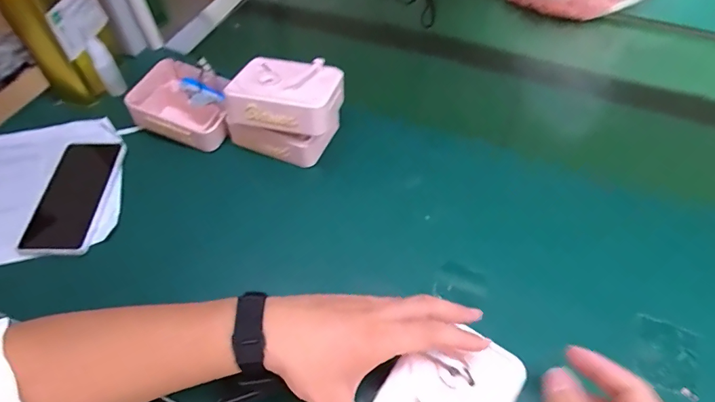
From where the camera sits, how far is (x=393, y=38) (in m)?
0.90

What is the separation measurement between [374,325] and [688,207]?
66.0 cm

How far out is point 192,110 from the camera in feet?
1.83

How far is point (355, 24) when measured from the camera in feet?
2.81

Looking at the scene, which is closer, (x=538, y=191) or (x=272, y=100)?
(x=272, y=100)

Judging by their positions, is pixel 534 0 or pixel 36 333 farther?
pixel 534 0

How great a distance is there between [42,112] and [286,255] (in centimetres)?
38.7

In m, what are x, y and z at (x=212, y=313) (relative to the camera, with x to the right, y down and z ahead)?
(-0.120, 0.093, 0.358)

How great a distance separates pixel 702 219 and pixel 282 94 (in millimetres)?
708

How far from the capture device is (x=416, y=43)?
916 millimetres

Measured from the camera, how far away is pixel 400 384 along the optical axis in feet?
1.25

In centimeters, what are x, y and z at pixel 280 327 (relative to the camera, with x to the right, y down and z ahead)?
(-6.2, 10.2, 35.1)

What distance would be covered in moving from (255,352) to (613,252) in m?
0.45

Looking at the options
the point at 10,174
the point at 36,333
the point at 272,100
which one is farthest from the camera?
the point at 10,174

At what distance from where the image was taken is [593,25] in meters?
0.80

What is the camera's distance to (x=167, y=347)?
35.1cm

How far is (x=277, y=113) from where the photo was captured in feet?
1.63

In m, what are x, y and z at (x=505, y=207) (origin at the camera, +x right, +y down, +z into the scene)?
(0.181, 0.008, 0.543)

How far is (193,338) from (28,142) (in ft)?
1.33

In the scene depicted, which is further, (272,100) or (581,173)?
(581,173)

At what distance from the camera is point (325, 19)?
0.83 m

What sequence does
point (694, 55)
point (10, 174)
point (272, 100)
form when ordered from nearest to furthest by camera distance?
point (272, 100) < point (10, 174) < point (694, 55)

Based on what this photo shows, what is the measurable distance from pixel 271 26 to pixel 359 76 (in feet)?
0.77
